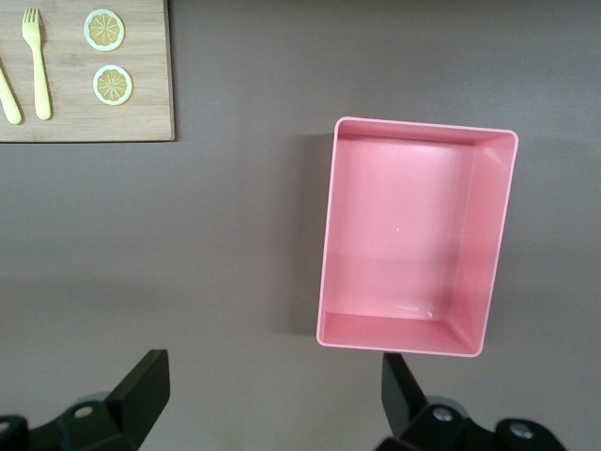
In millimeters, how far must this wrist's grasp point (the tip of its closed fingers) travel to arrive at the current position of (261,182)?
451

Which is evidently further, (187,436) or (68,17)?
(187,436)

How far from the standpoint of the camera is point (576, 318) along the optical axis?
61.5 centimetres

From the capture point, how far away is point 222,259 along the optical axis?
2.013 feet

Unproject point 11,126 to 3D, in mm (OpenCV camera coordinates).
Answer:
(-463, -160, 573)

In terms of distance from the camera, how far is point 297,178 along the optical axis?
589mm

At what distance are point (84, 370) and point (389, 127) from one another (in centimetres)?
66.7

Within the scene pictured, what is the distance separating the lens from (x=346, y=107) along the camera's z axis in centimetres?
56.9

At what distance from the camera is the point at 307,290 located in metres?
0.619

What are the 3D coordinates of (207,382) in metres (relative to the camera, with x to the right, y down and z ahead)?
(-0.172, 0.280, 0.650)

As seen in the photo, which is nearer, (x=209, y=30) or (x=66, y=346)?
(x=209, y=30)

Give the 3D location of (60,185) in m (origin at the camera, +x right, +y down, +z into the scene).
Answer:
(-0.403, -0.069, 0.598)

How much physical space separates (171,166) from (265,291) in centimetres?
25.9

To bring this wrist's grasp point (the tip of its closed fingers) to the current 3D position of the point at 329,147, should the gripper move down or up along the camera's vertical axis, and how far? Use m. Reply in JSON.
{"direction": "up", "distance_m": 0.187}

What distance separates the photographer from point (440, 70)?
0.557 metres

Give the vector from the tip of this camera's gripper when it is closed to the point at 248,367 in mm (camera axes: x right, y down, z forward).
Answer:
(-86, 191, 480)

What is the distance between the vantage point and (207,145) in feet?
1.914

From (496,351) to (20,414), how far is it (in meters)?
0.870

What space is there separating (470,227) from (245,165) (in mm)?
374

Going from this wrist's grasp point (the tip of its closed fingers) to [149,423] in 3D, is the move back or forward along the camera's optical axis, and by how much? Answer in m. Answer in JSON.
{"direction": "back", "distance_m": 0.033}

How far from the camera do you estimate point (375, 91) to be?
56.4cm

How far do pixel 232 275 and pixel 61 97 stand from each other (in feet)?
1.275

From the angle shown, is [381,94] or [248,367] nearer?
[381,94]

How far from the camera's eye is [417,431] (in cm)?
9.7

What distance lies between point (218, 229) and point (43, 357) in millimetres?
402
